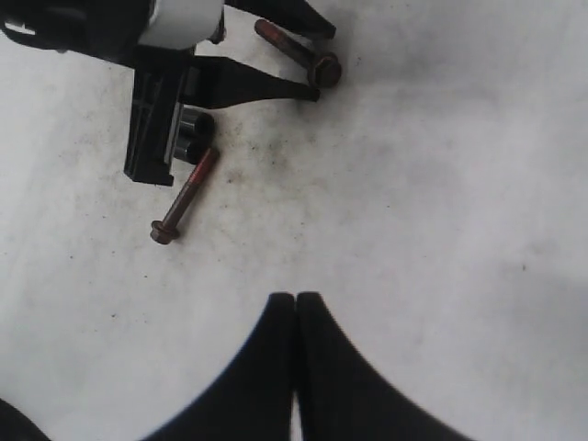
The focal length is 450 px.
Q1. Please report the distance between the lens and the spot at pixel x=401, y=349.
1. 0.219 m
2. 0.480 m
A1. 1

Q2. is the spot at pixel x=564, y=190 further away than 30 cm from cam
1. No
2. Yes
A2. 1

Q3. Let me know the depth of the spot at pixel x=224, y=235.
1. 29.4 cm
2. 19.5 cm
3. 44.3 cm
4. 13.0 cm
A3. 1

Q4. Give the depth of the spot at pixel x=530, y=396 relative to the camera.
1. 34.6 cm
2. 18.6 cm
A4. 2

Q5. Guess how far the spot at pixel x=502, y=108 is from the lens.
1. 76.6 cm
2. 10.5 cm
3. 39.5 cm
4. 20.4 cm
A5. 4

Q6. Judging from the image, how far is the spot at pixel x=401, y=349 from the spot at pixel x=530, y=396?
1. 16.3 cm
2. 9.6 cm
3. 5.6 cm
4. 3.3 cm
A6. 3

